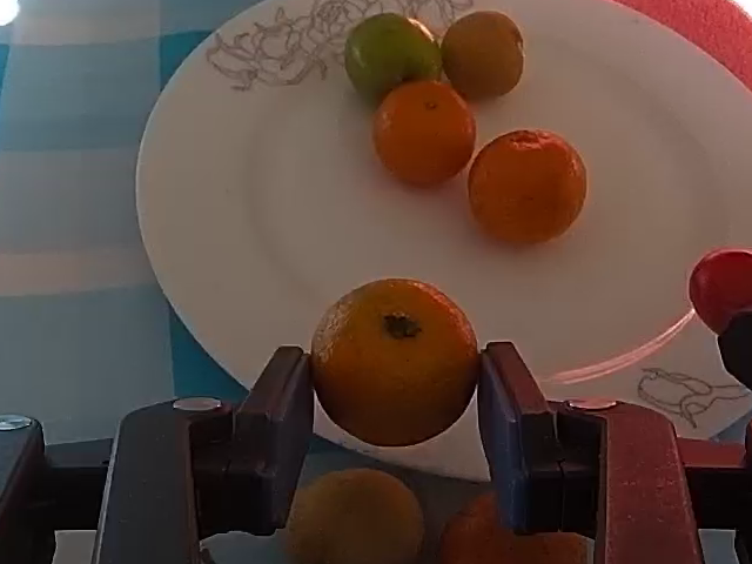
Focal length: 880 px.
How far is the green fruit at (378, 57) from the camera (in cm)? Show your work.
Actual size ≈ 2.8 cm
Opposite edges: (347, 71), (431, 35)
Size in the image = √((431 − 347)² + (71 − 35)²) = 91 px
Depth = focal length × actual size / size in the image = 880 × 2.8 / 91 = 27.1 cm
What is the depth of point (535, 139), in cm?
24.1
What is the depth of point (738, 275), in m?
0.171
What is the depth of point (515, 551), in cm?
16.4
